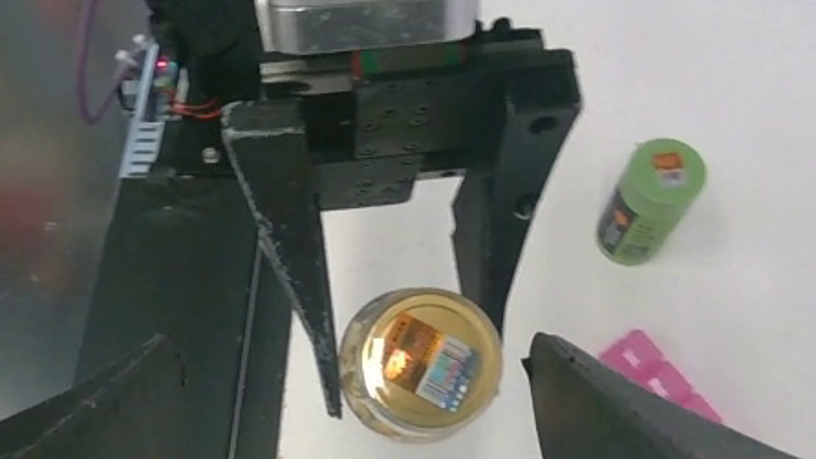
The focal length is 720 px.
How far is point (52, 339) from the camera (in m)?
0.560
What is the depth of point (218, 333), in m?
0.551
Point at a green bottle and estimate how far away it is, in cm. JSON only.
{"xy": [663, 180], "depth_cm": 45.7}
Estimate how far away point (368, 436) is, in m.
0.516
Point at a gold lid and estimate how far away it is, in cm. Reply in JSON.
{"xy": [423, 370], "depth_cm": 19.2}
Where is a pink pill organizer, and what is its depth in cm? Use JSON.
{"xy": [635, 357], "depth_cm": 49.8}
